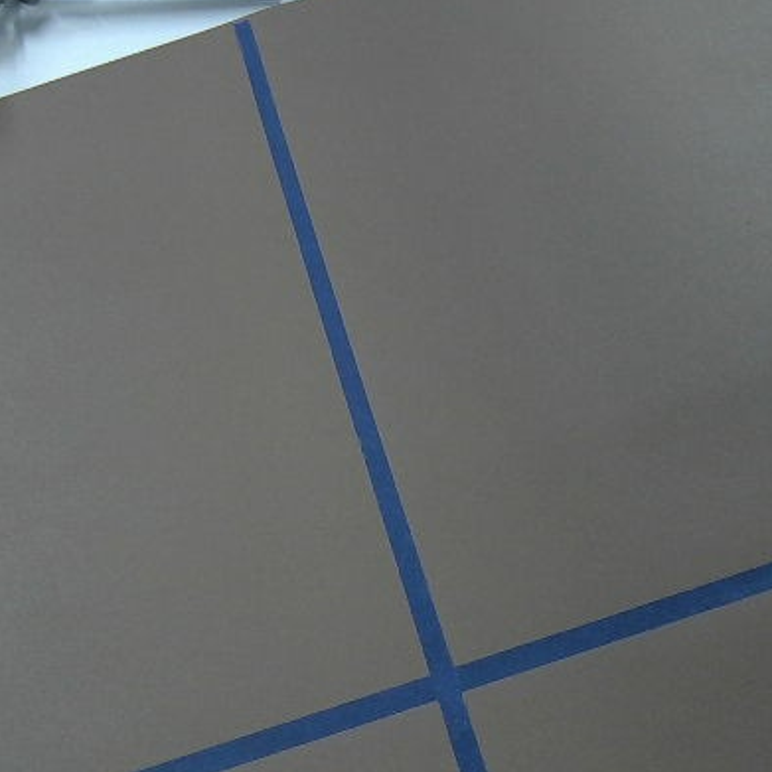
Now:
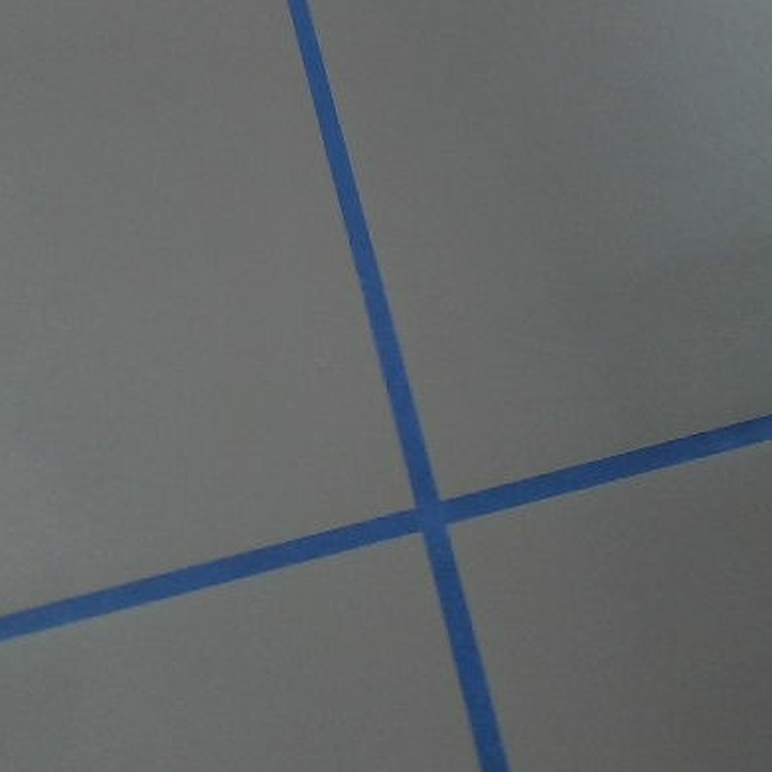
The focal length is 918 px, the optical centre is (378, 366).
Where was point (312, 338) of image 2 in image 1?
[319, 504]
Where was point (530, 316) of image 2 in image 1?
[530, 471]
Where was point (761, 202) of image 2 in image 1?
[747, 344]
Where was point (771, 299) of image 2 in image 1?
[764, 442]
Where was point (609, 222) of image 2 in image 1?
[601, 371]
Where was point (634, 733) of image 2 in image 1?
out of view
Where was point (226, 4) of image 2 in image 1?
[220, 174]
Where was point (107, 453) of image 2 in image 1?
[123, 631]
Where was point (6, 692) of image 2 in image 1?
out of view
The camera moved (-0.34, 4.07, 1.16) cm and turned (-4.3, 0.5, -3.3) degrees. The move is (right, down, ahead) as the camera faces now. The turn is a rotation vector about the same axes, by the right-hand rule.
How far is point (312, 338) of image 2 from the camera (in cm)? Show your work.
In image 1: (319, 504)
Lens distortion: small
Corrected for the turn = (319, 504) rotated by (4.3, -0.5, 3.3) degrees = (306, 430)
Parallax in y = 430 - 338 = 92 px
Pixels from centre = 430 - 366 = 64 px
Depth = (focal length * move down - pixels from centre * move ahead) / parallax = (918 * 4.07 - 64 * 1.16) / 92 = (3736.26 - 74.24) / 92 = 3662.02 / 92 = 39.8 cm
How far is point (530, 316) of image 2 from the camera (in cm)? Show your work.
In image 1: (530, 471)
Lens distortion: small
Corrected for the turn = (530, 471) rotated by (4.3, -0.5, 3.3) degrees = (517, 410)
Parallax in y = 410 - 316 = 94 px
Pixels from centre = 410 - 366 = 44 px
Depth = (focal length * move down - pixels from centre * move ahead) / parallax = (918 * 4.07 - 44 * 1.16) / 94 = (3736.26 - 51.04) / 94 = 3685.22 / 94 = 39.2 cm
